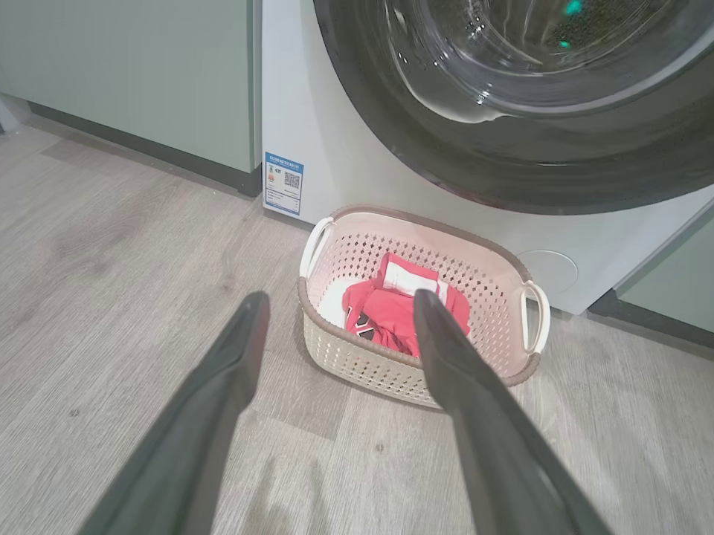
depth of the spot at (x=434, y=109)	45.6 cm.
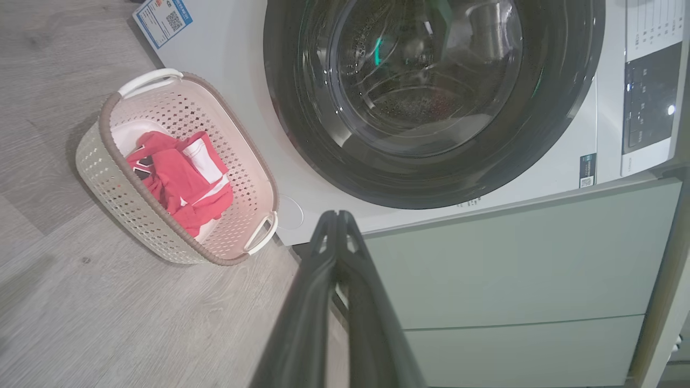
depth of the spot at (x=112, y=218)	42.6 cm.
